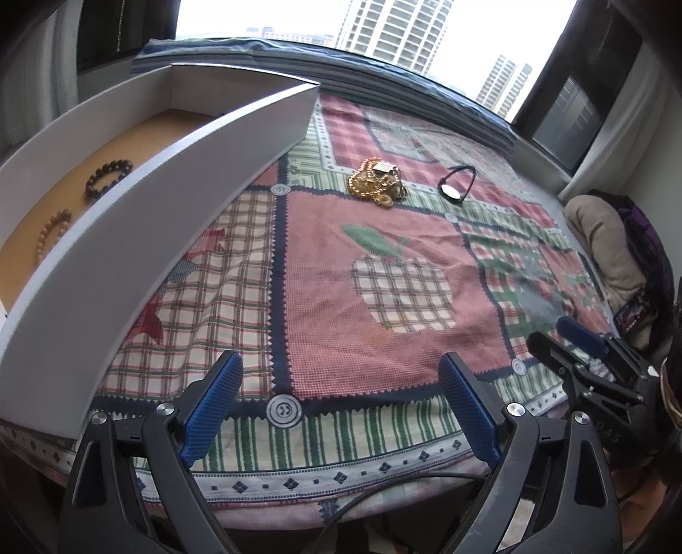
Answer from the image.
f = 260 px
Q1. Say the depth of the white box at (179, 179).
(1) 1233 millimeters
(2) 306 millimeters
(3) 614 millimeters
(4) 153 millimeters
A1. (4)

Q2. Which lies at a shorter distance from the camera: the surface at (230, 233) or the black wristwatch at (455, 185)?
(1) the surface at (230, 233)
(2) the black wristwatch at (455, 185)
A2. (1)

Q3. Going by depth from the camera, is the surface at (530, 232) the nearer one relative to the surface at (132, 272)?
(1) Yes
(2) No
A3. (2)

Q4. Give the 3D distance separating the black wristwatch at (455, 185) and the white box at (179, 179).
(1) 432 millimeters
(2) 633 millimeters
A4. (1)

